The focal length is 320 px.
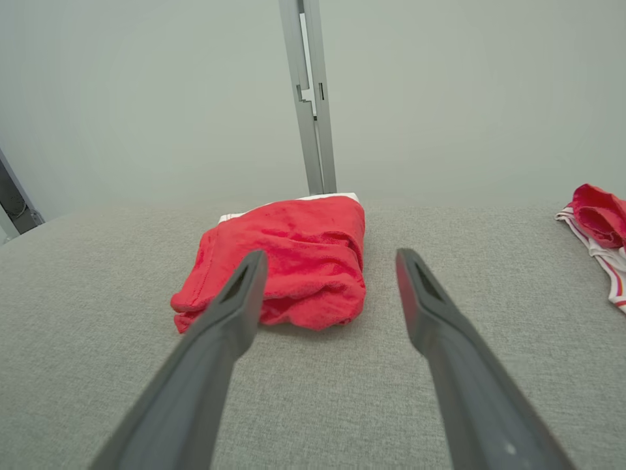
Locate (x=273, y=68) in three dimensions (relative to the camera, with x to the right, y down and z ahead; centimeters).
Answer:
(-8.6, -36.9, 71.1)

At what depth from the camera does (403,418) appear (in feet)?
0.632

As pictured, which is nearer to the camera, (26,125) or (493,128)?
(493,128)

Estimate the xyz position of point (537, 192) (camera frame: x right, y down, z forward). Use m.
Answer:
(0.499, -0.094, 0.695)

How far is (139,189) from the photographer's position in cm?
97.5

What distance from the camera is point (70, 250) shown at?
1.484ft

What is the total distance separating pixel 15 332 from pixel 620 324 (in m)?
0.528

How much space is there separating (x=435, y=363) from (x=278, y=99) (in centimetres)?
75.8

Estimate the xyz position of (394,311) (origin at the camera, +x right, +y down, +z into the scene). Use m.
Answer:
(0.067, 0.063, 0.261)

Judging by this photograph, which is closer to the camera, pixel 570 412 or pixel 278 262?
pixel 570 412

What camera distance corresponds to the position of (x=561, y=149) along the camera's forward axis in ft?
2.119

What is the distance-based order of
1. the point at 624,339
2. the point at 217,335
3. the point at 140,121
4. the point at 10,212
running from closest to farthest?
the point at 217,335, the point at 624,339, the point at 140,121, the point at 10,212

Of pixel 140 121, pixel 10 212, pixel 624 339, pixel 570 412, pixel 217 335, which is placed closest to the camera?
pixel 217 335

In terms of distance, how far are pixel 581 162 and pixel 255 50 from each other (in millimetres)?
735

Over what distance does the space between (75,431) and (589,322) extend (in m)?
0.377

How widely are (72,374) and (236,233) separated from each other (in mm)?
175

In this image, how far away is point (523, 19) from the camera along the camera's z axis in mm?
556

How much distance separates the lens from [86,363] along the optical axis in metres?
0.266

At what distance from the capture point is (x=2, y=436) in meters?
0.225

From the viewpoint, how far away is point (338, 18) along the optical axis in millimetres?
631

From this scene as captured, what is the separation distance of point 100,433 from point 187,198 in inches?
31.58

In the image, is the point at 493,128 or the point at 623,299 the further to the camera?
the point at 493,128

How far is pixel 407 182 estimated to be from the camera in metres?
0.766
